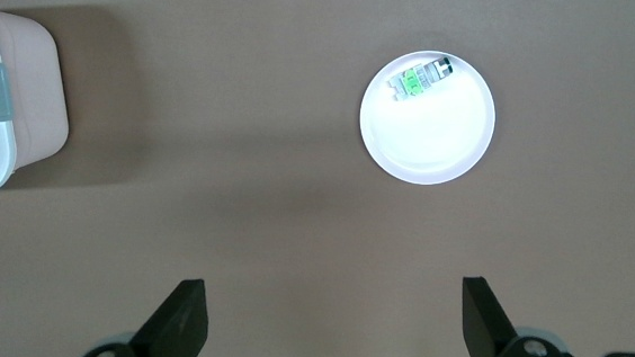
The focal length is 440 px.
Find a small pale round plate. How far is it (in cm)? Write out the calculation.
Position in the image: (426, 137)
Edge pixels: (360, 117), (494, 117)
Apparent span = 494 - 360 = 134 px
True span ~ 18.5 cm
Distance = focal length * true span / apparent span = 440 * 18.5 / 134 = 60.7 cm
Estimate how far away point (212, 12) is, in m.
0.603
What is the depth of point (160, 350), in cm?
11.6
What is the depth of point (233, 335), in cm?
66.9
